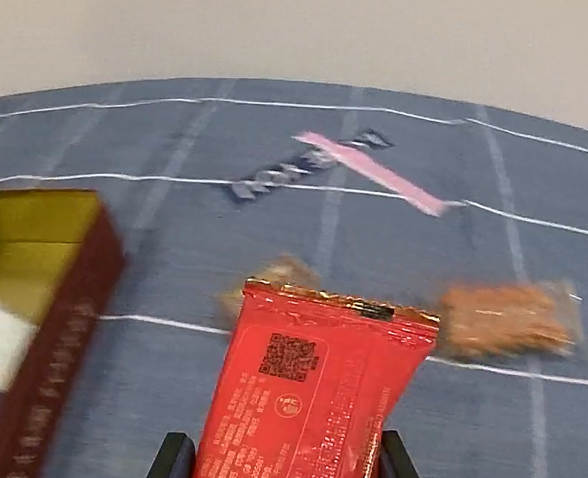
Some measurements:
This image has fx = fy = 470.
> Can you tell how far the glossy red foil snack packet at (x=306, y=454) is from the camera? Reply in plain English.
Relative to the camera, the glossy red foil snack packet at (x=306, y=454) sits at a depth of 101mm.
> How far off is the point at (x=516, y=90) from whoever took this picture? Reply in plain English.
The point at (x=516, y=90) lies at roughly 403mm from the camera.
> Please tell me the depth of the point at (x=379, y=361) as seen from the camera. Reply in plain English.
The point at (x=379, y=361) lies at roughly 119mm from the camera.
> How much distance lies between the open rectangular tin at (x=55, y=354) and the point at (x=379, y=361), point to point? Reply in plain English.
The actual distance between the open rectangular tin at (x=55, y=354) and the point at (x=379, y=361) is close to 164mm.
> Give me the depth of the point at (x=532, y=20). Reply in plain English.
In this image, the depth of the point at (x=532, y=20) is roughly 356mm.
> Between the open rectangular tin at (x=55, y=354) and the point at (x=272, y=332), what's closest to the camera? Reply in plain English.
Of the open rectangular tin at (x=55, y=354) and the point at (x=272, y=332), nearest the camera position is the point at (x=272, y=332).
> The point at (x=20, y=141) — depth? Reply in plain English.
The z-distance from the camera to the point at (x=20, y=141) is 414mm.
